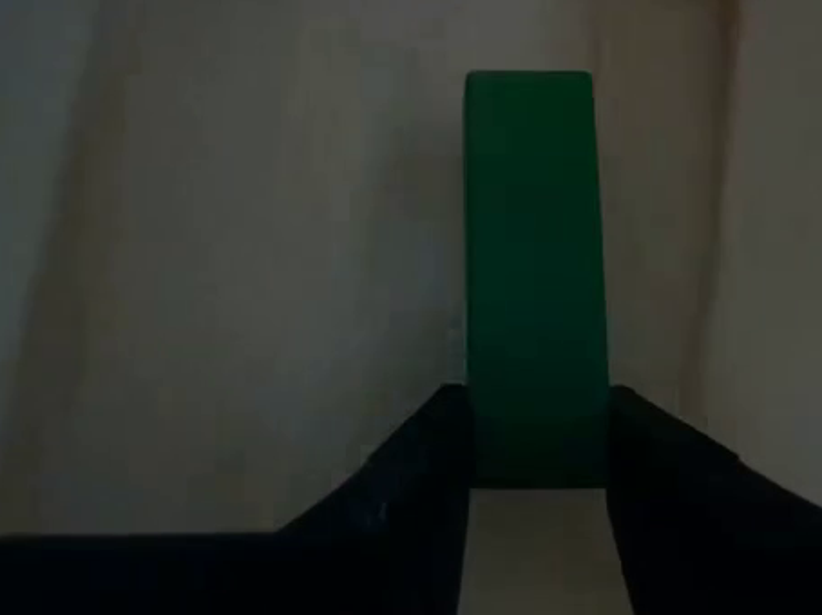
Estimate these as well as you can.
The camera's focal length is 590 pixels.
<question>Could you tell me the width of the green block at (538, 351) (cm)?</question>
<answer>around 2.2 centimetres</answer>
<question>how long is the thing, the green block at (538, 351)
[cm]</question>
<answer>around 7.0 centimetres</answer>
